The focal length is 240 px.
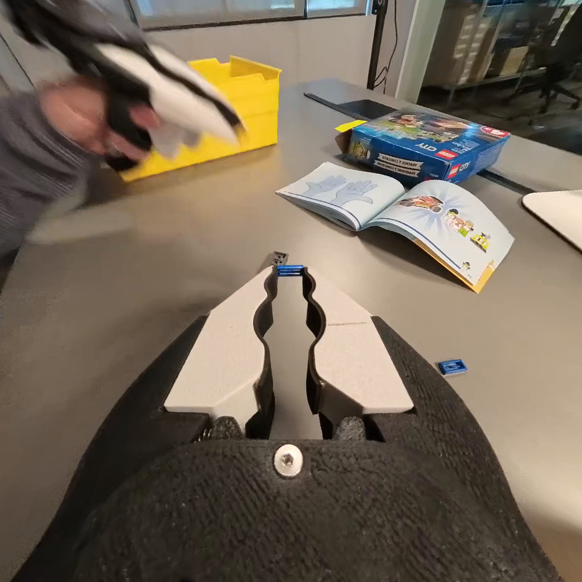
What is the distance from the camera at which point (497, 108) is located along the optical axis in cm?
271.2

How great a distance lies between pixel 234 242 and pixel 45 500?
229 mm

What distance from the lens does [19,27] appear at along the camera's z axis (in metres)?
0.18

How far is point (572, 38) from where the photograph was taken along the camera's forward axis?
2199mm

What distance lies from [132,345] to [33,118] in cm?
20.5

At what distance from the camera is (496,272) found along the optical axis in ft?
0.74

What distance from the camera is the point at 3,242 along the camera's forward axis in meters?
0.25

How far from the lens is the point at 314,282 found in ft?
0.38

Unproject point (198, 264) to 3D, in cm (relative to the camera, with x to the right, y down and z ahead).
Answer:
(-9.5, -2.7, 25.1)

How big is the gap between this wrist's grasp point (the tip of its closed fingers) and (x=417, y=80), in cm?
392.2

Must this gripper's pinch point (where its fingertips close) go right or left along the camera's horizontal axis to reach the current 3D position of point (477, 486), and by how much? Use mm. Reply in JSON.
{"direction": "right", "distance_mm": 38}

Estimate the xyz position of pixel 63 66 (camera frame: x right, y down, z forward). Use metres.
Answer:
(-1.767, -1.739, 1.894)

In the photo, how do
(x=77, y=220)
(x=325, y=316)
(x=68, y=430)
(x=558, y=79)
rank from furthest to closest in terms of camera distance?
(x=558, y=79) → (x=77, y=220) → (x=68, y=430) → (x=325, y=316)

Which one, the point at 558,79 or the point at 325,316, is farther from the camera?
the point at 558,79

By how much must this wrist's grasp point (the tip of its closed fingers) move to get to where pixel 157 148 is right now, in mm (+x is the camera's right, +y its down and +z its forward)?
(-118, -113, 63)

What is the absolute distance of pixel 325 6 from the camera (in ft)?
7.95

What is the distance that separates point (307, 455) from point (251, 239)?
0.24 metres

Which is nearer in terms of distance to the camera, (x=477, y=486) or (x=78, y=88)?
(x=477, y=486)

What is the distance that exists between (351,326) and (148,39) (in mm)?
293

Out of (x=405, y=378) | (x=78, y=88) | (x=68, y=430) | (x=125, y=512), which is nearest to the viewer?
(x=125, y=512)

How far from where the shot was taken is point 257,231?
0.929 ft

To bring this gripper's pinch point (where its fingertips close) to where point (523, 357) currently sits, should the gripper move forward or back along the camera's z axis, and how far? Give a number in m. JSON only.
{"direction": "forward", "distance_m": 0.019}

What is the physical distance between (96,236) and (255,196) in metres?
0.20

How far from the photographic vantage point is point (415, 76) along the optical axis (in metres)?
2.84

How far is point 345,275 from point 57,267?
0.30 m

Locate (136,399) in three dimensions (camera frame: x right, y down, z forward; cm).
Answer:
(-4.2, 2.9, 6.6)

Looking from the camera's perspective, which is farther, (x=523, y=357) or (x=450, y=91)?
(x=450, y=91)
